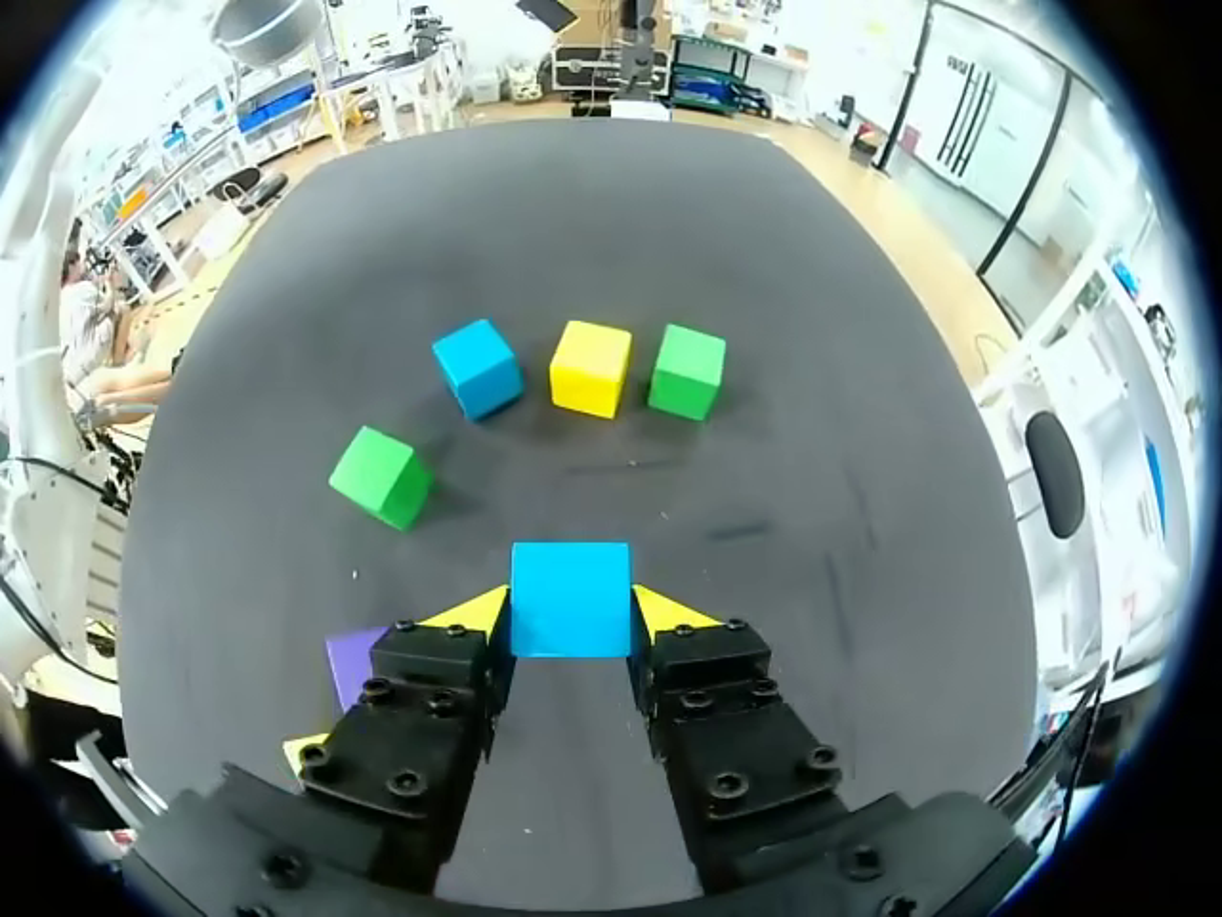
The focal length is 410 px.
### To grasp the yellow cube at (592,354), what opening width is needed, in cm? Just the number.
3

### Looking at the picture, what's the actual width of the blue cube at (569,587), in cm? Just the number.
3

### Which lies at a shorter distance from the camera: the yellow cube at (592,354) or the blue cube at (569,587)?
blue cube

